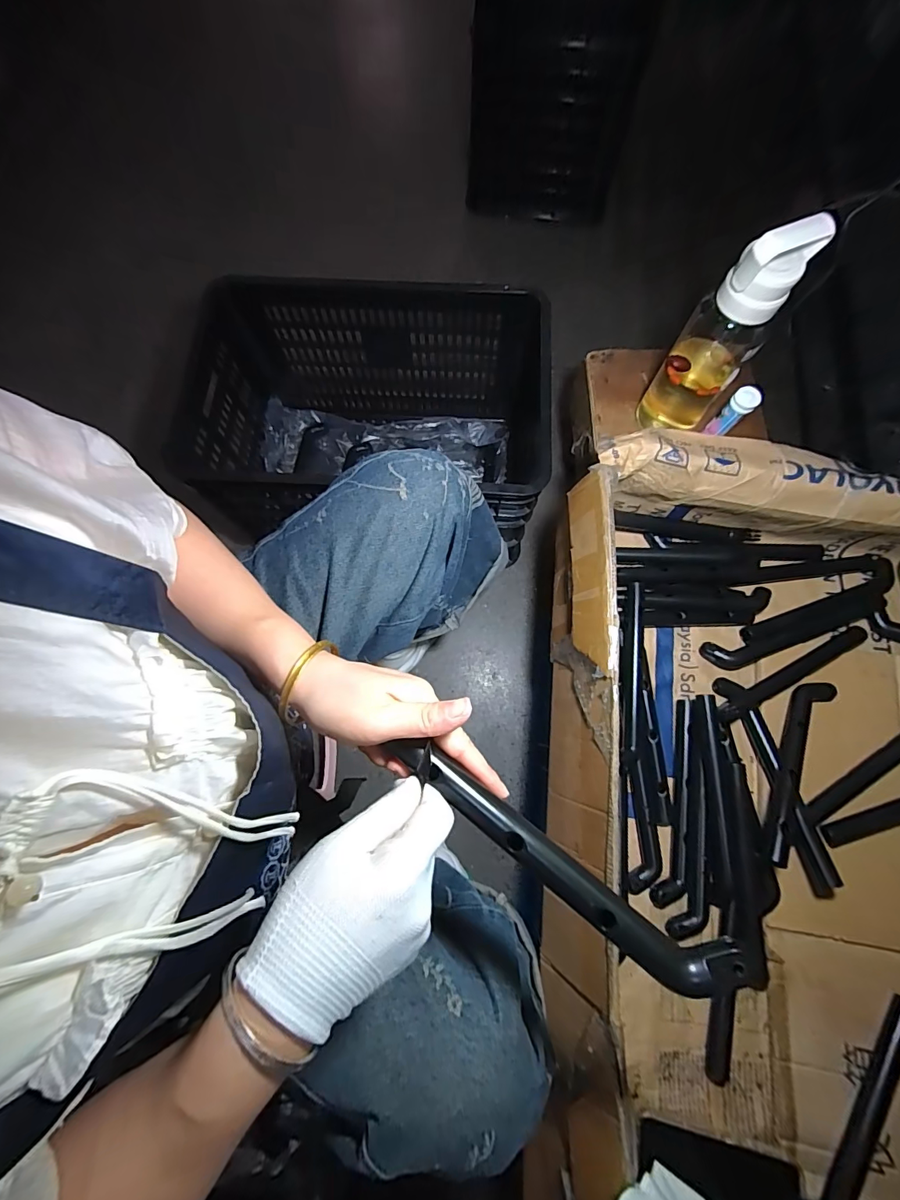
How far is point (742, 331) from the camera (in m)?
0.527
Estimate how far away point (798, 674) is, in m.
0.578
